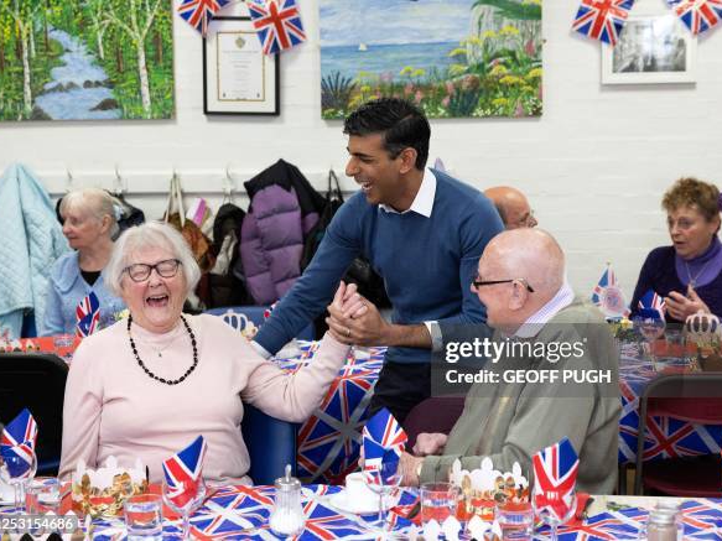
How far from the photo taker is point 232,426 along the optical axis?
2862 mm

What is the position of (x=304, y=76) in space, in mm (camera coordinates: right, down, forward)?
(-324, -1106, 5922)

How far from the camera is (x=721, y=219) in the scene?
536cm

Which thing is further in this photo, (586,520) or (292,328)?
(292,328)

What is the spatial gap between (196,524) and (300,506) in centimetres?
24

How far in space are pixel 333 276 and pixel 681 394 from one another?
3.95 ft

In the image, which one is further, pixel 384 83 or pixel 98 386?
pixel 384 83

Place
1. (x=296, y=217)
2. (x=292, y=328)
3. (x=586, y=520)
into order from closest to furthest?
(x=586, y=520) → (x=292, y=328) → (x=296, y=217)

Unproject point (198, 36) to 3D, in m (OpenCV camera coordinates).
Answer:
(-0.92, -1.33, 5.92)

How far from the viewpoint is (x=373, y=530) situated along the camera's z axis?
2.17 m

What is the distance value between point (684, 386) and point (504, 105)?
2832 millimetres

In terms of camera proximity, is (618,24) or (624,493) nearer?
(624,493)

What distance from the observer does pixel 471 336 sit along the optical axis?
3222 mm

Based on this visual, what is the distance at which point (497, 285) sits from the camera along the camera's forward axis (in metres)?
2.59

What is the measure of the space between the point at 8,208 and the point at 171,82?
1.15 meters

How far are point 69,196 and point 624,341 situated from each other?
104 inches

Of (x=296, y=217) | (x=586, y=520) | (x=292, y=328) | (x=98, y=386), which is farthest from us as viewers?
(x=296, y=217)

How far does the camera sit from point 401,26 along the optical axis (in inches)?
228

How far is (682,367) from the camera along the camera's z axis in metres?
3.72

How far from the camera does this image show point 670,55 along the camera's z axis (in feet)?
18.8

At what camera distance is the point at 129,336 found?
2898 mm

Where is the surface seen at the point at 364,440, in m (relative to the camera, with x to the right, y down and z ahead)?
(0.01, 0.37, 2.28)

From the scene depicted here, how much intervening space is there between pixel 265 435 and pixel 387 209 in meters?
0.85
